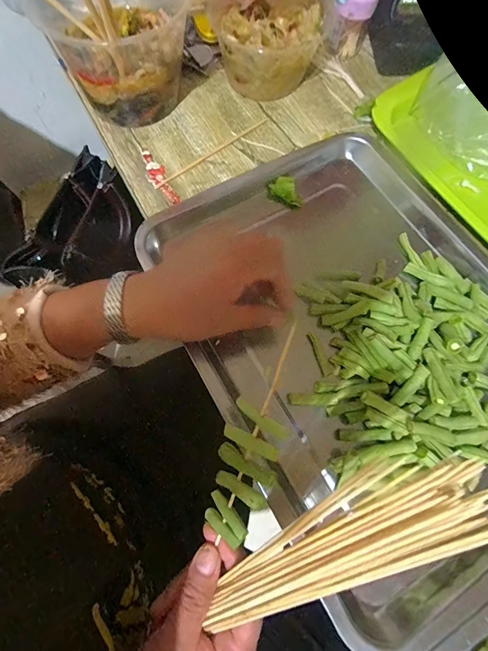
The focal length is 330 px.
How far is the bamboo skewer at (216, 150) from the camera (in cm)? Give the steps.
Edge pixels: (166, 182), (267, 120)
Real size ~ 14.1 cm
Size in pixels = sqrt((267 - 166)**2 + (182 - 120)**2) = 119 px
Depth = focal length * real size / size in pixels = 330 * 14.1 / 119 = 39.1 cm
